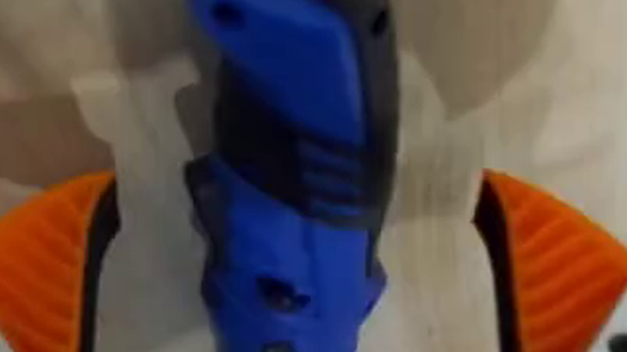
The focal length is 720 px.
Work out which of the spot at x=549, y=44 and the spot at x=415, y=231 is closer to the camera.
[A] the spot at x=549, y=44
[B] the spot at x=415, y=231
[A]
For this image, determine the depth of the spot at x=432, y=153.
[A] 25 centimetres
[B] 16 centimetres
[A]
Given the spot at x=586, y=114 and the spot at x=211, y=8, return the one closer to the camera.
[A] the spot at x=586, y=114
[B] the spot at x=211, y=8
[B]
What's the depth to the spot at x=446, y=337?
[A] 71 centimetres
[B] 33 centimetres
[B]
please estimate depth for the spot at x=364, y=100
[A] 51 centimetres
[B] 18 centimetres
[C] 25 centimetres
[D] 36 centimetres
[B]
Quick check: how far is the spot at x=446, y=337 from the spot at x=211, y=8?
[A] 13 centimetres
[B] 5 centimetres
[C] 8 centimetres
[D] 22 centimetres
[D]
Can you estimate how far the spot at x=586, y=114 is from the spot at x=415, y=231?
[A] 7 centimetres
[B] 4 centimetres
[A]
